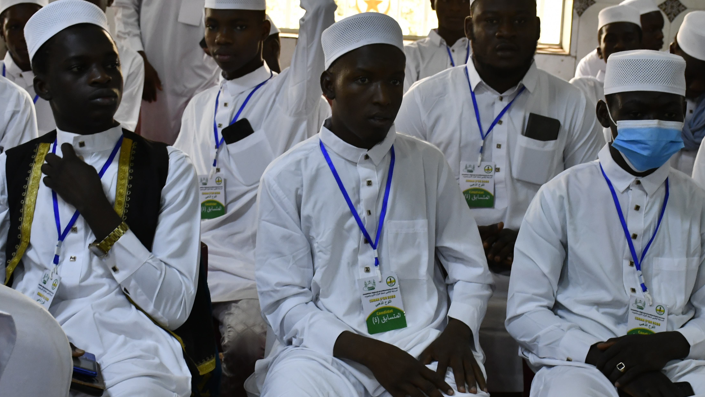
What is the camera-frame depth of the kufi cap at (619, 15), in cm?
498.0
